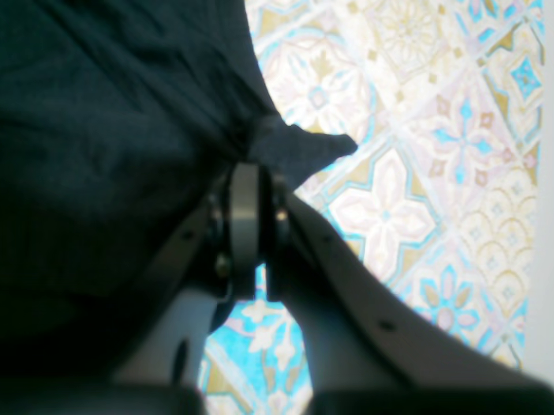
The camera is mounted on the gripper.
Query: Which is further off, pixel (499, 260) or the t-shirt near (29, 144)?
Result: Pixel (499, 260)
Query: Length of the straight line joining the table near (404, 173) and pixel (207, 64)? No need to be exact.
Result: 14 centimetres
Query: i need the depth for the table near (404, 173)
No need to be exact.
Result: 22 centimetres
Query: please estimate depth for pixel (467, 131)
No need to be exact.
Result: 24 centimetres
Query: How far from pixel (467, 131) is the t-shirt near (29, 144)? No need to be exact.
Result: 27 centimetres
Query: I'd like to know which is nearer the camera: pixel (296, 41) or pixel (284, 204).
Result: Pixel (284, 204)
